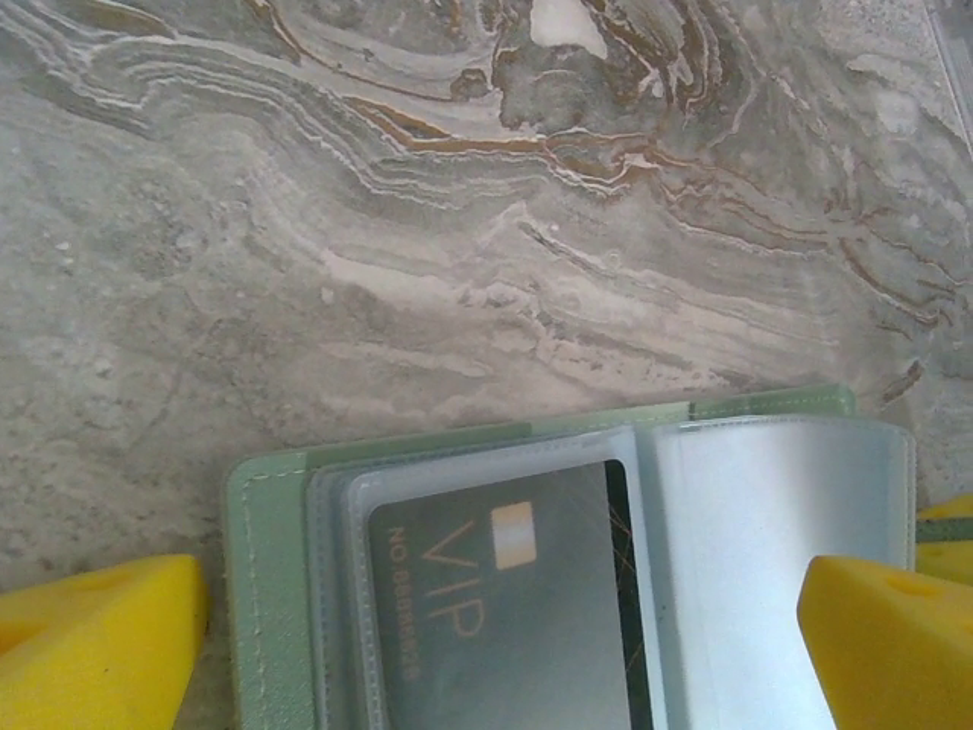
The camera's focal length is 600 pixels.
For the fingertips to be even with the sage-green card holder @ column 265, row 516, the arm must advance 9 mm.
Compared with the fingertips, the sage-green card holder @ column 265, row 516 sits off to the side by 39 mm left.
